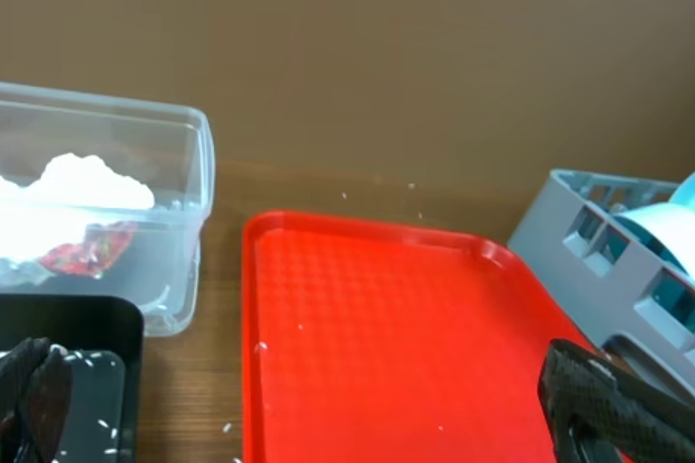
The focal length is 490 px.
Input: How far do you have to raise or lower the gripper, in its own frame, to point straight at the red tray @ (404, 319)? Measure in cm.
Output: Shift 21.1cm down.
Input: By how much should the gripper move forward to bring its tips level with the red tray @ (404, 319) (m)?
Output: The red tray @ (404, 319): 0.259m.
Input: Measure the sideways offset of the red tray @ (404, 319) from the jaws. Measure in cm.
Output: Close to 8.4cm right.
